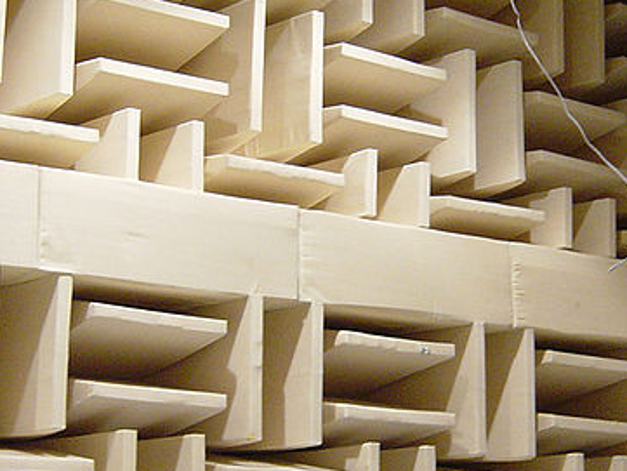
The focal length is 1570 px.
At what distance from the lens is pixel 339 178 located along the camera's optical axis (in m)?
5.50

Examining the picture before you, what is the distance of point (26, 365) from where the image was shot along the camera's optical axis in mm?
4732

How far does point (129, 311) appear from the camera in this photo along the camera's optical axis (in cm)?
485

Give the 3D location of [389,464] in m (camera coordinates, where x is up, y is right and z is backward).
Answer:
(-0.82, 0.27, -5.55)

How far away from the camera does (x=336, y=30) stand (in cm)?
581

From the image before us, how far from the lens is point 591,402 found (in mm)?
6415

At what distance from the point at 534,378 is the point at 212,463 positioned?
4.65 feet

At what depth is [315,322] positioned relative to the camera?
524 cm

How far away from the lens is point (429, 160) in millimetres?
6013

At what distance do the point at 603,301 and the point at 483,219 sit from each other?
605mm

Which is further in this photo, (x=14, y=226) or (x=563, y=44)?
(x=563, y=44)

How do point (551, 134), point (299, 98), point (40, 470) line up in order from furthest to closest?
1. point (551, 134)
2. point (299, 98)
3. point (40, 470)

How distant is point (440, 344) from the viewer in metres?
5.66

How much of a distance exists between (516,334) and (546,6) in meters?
1.50

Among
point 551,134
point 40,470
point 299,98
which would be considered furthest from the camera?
point 551,134

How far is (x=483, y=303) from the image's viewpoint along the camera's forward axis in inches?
229

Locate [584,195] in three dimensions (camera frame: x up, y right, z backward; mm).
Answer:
(170, 1155, -6680)

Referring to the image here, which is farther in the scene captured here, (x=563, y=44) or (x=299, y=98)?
(x=563, y=44)

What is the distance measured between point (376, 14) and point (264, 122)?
746 millimetres

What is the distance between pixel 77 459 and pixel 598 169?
111 inches

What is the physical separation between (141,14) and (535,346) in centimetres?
213

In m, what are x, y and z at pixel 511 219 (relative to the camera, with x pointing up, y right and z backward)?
(0.06, 0.77, -6.08)
